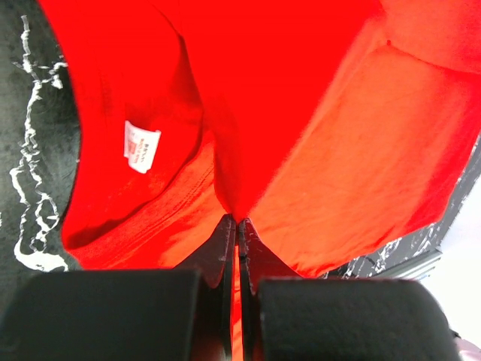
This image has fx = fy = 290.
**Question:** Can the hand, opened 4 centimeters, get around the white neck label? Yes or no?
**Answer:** yes

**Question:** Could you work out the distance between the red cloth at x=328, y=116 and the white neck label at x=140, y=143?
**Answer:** 18.1 centimeters

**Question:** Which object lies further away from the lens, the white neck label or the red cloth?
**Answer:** the red cloth

